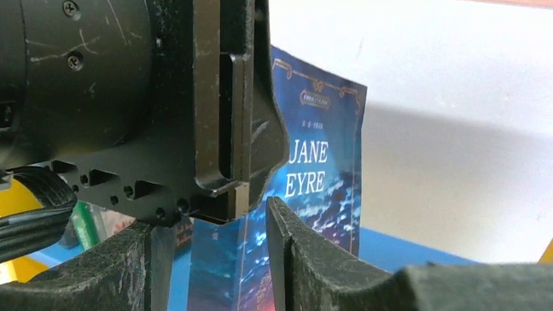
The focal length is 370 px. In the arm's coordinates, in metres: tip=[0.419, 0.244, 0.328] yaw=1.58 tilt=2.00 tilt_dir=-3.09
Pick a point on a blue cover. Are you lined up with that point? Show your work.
Blue cover: at (320, 99)
Spot straight below the gripper: (211, 304)
Error right in the image ≈ 0.056 m
Error up in the image ≈ 0.082 m
Image right, in the arm's axes = (cos(yaw), sin(yaw)) = (cos(1.58), sin(1.58)) = (-0.009, 1.000)
Image up, in the arm's axes = (-sin(yaw), cos(yaw)) = (-1.000, -0.009)
Move = error right × image right + error up × image up = 0.056 × (-0.009, 1.000) + 0.082 × (-1.000, -0.009) = (-0.083, 0.055) m
Target = tip + move = (0.419, 0.244) + (-0.083, 0.055) = (0.336, 0.299) m
Length of the move = √((-0.083)² + 0.055²) = 0.100 m
Lined up (within 0.02 m)? 0.100 ≥ 0.02, so no
